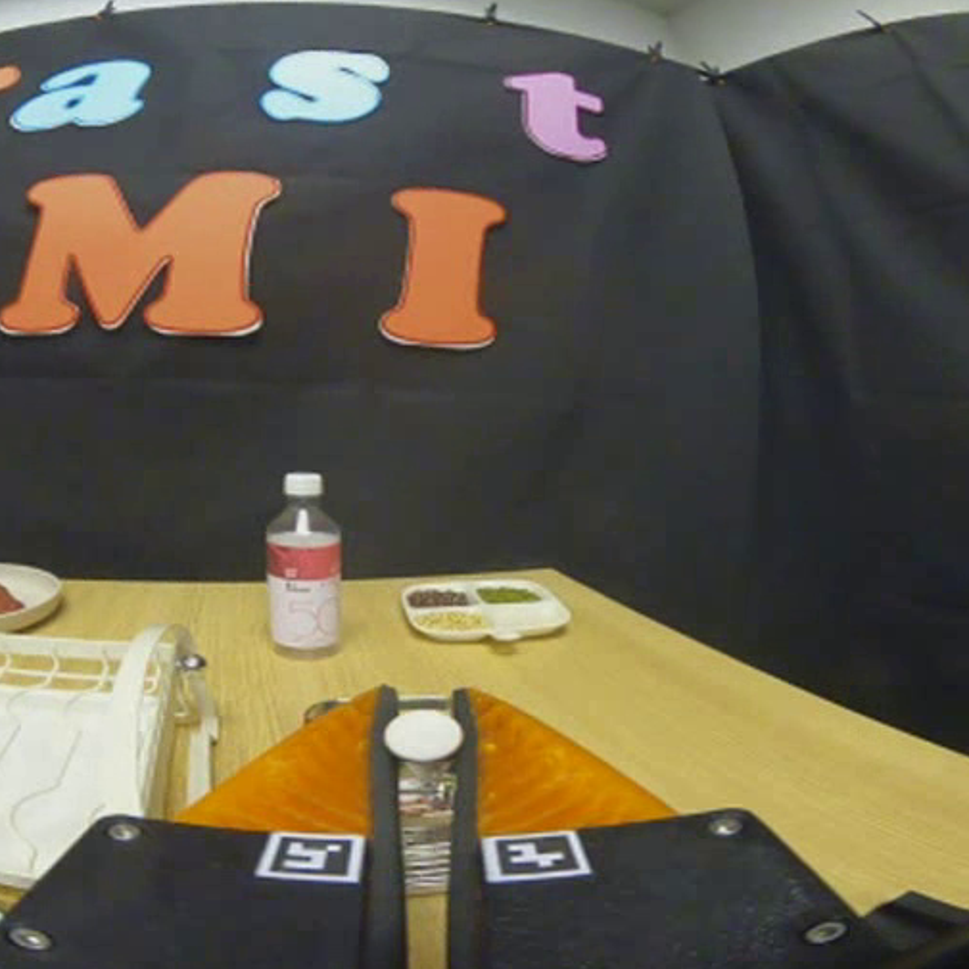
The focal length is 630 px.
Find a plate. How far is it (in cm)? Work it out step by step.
Pixel: (471, 620)
Edges: (403, 610), (567, 610)
Apparent size = 567 - 403 = 164 px
True size ≈ 16.2 cm
Distance = focal length * true size / apparent size = 630 * 16.2 / 164 = 62.2 cm
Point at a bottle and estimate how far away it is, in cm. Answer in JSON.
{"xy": [300, 528], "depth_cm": 48.8}
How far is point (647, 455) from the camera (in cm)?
85.5
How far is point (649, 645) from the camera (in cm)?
53.7
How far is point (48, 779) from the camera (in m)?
0.26
